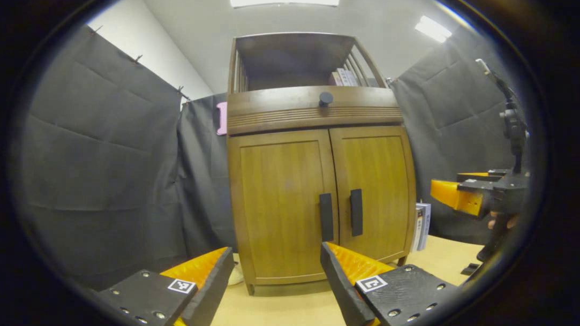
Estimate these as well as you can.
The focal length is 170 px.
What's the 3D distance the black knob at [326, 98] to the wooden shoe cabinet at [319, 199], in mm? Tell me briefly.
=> ~296 millimeters
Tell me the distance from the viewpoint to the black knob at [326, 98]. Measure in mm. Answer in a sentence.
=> The depth is 420 millimeters.
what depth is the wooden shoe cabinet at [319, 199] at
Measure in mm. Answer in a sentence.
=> I'd estimate 399 millimeters.
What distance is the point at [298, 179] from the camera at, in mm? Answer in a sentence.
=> The camera is 418 millimeters from the point at [298, 179].
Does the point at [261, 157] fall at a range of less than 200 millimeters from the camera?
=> no
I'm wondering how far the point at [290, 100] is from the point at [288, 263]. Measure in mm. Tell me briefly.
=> Roughly 502 millimeters in a straight line.
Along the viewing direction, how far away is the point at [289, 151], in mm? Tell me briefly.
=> Approximately 423 millimeters.
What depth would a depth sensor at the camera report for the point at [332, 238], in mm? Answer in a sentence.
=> Its depth is about 384 millimeters.
